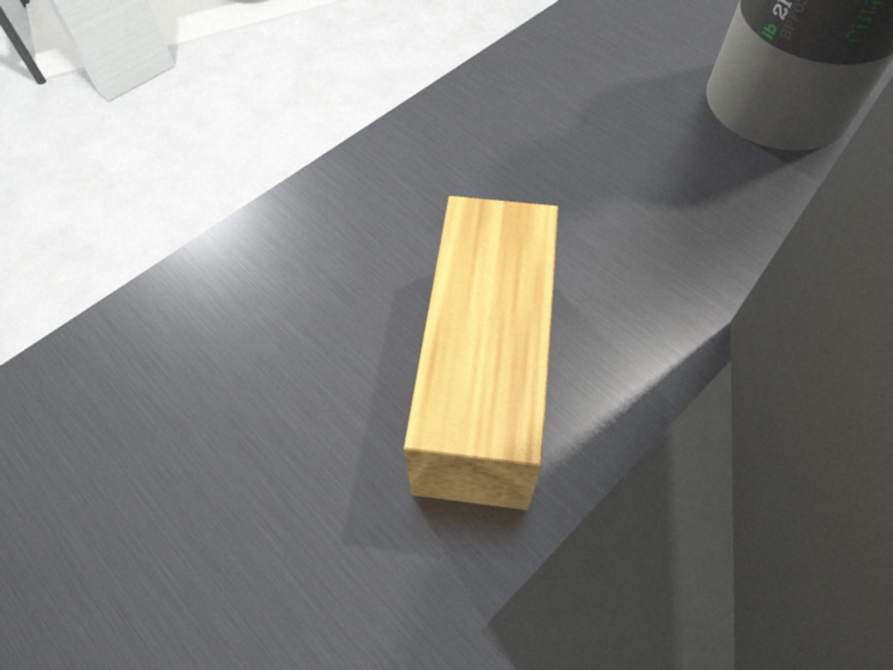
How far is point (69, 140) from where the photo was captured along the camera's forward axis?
1189 millimetres

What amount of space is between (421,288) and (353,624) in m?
0.111

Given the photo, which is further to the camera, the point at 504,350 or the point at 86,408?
the point at 86,408

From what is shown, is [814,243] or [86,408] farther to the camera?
[86,408]

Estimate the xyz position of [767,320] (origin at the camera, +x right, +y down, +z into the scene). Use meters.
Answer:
(0.093, -0.004, 0.192)

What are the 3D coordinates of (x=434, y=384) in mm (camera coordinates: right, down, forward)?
(-3, 13, 174)

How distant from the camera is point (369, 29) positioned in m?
1.349

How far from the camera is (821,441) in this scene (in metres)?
0.146

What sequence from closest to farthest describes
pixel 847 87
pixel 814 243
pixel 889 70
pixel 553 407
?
pixel 814 243 → pixel 553 407 → pixel 847 87 → pixel 889 70

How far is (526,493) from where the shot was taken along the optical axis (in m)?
0.182

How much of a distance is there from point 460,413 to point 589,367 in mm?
66

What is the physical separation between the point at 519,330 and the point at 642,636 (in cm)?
8.7

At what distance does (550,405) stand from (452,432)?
0.178 ft

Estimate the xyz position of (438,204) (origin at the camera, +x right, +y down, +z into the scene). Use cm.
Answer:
(-0.3, -5.0, 25.6)

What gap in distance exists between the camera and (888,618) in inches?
4.39

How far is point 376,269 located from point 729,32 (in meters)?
0.169

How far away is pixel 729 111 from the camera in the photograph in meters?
0.272

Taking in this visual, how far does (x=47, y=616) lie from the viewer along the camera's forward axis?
0.181 metres

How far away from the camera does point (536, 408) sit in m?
0.171

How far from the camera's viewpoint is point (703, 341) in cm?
22.3

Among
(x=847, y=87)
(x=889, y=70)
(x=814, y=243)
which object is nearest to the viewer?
(x=814, y=243)

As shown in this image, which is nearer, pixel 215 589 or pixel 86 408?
pixel 215 589

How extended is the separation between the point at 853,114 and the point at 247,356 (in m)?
0.248
